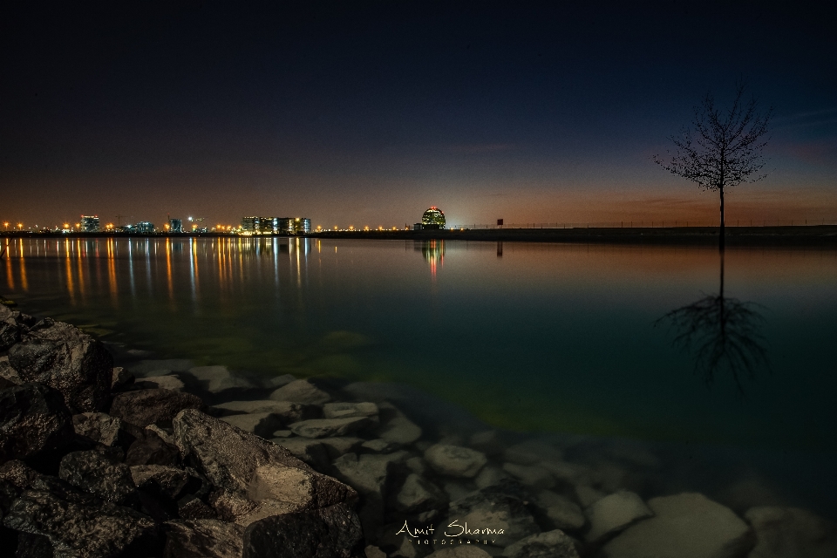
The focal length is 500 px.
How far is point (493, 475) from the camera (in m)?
5.12
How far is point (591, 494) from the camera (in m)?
4.80
